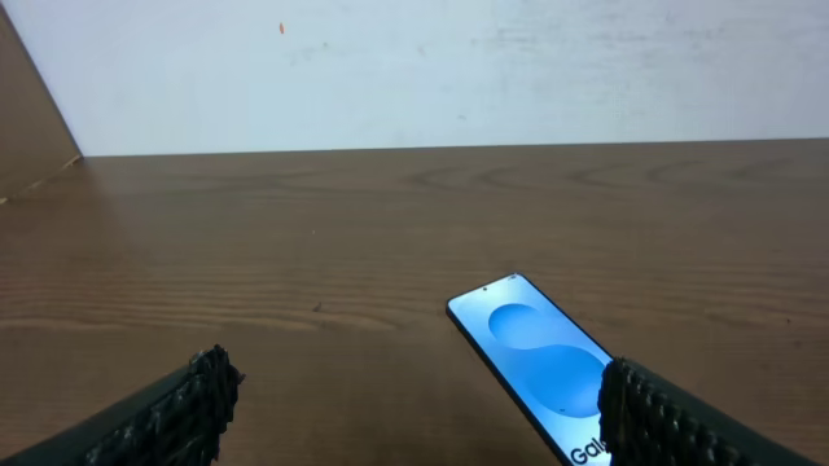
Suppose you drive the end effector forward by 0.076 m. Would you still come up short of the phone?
Yes
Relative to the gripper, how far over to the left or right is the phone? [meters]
0.087 right
